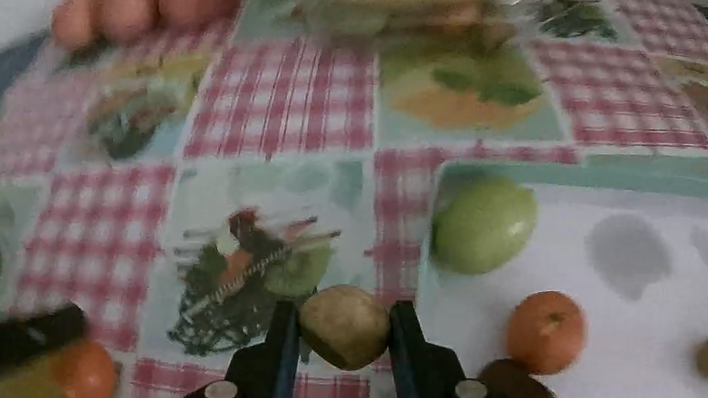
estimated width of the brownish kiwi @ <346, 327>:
27 millimetres.
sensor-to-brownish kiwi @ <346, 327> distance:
111 millimetres.
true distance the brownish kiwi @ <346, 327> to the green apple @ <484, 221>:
88 millimetres.
